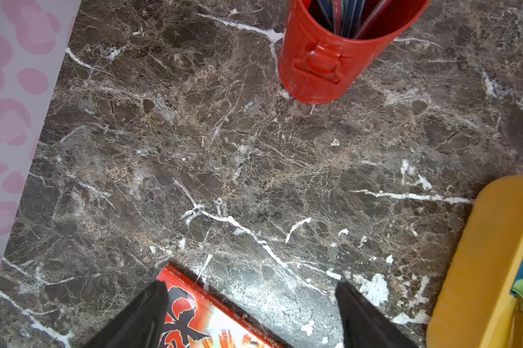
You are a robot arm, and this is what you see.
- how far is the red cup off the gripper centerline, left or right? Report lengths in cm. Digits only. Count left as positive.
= -5.4
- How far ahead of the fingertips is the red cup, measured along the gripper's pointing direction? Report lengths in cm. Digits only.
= 10.9
